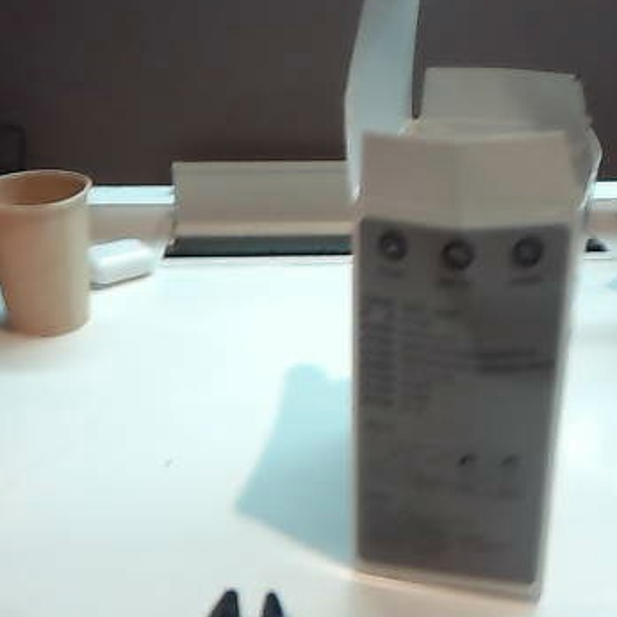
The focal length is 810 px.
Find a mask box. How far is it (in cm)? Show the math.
Position in the image: (468, 346)
Edge pixels: (354, 237), (575, 265)
Size in pixels = √((575 - 354)² + (265 - 237)²) = 223 px
True size ≈ 7.5 cm
Depth = focal length · true size / size in pixels = 810 · 7.5 / 223 = 27.2 cm
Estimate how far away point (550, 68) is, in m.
0.73
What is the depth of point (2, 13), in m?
0.69
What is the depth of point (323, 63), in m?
0.72
